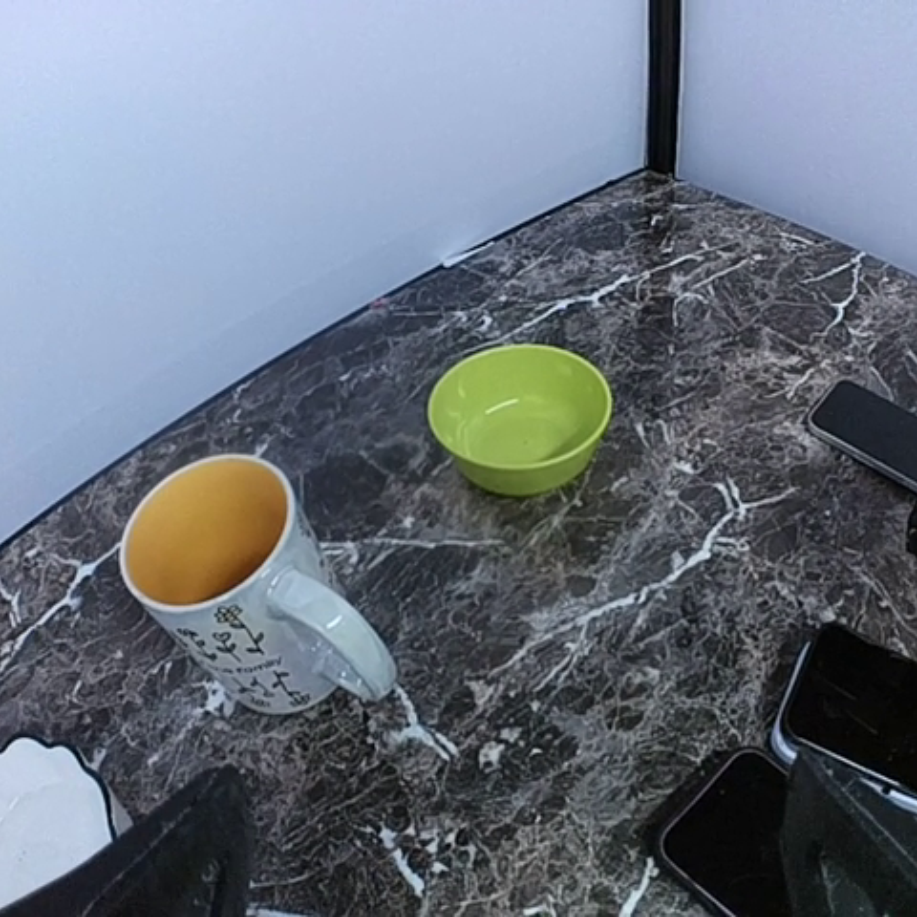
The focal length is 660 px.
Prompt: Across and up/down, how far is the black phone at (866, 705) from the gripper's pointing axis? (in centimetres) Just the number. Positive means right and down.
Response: [18.1, 14.1]

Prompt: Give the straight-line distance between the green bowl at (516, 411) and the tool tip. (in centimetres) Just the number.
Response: 36.8

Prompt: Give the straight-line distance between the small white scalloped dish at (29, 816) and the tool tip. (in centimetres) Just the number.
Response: 35.9

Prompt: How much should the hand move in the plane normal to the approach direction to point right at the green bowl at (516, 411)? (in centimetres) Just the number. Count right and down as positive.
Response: [0.4, 6.4]

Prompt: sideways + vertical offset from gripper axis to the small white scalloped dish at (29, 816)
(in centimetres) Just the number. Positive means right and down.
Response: [-27.5, 20.8]

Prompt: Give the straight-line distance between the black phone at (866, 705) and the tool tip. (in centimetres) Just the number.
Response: 27.2

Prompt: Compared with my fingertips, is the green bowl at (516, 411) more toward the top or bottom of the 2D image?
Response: top

